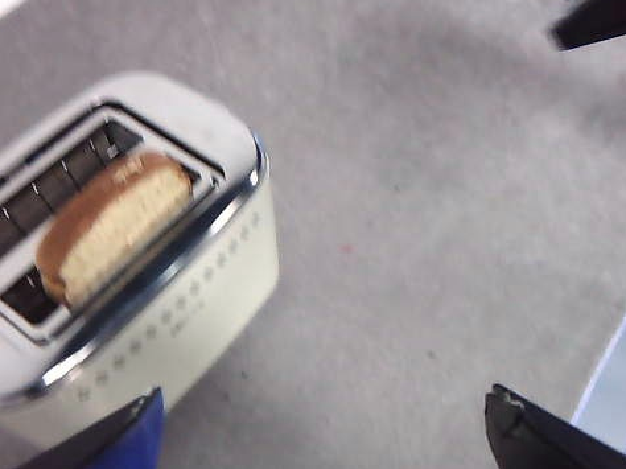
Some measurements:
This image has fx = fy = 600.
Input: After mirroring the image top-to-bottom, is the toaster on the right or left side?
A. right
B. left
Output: B
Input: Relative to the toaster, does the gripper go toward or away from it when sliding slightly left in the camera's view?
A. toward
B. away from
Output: A
